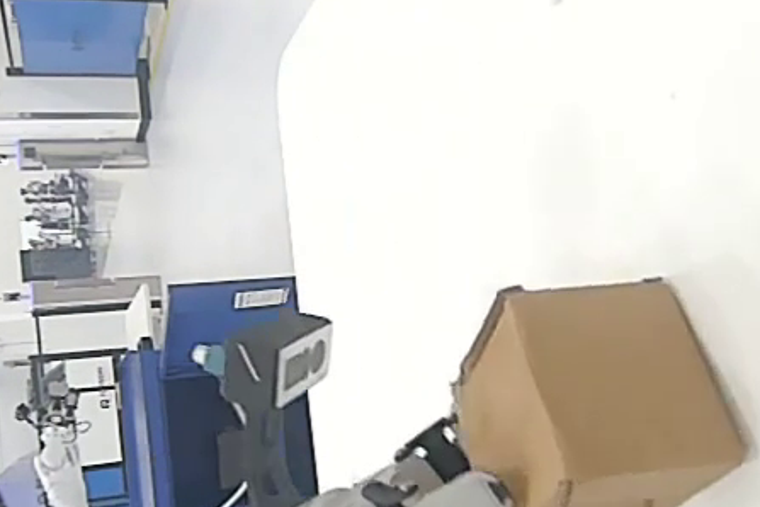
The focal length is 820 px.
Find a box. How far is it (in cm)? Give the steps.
Position in the image: (585, 393)
Edges: (462, 442), (709, 366)
Apparent span = sqrt((709 - 462)^2 + (442 - 366)^2) = 258 px
Real span ≈ 11.1 cm
Depth = focal length * real span / apparent span = 820 * 11.1 / 258 = 35.3 cm
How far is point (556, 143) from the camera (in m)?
0.437
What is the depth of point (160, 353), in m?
1.391
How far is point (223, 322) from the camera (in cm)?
135.1
